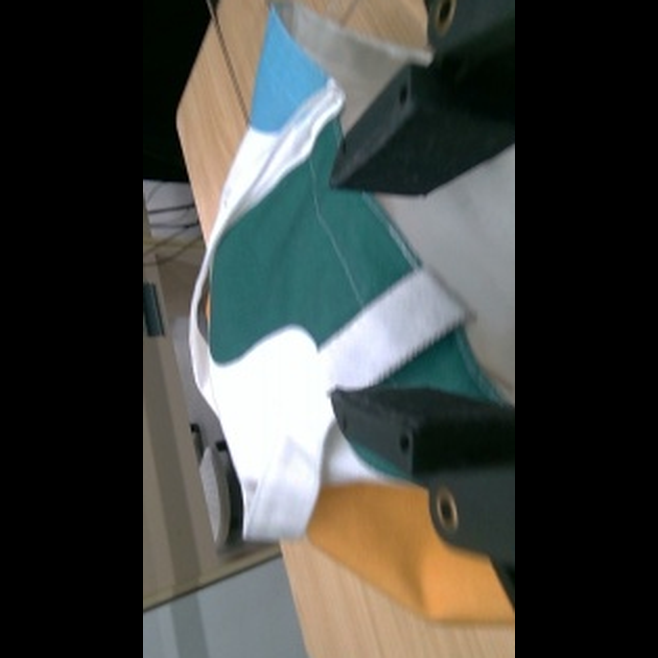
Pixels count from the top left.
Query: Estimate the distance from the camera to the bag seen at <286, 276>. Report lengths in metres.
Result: about 0.202 m
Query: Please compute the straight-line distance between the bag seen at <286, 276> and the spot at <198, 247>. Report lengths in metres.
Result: about 1.753 m
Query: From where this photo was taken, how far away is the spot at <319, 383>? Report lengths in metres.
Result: about 0.162 m
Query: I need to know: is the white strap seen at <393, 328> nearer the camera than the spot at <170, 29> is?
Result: yes
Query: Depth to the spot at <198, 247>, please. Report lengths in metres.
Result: about 1.851 m
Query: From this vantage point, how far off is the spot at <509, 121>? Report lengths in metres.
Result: about 0.074 m
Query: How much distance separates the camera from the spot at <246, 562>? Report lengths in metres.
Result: about 1.400 m
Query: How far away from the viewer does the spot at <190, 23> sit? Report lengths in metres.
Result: about 1.415 m
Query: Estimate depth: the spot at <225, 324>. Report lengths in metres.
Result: about 0.233 m
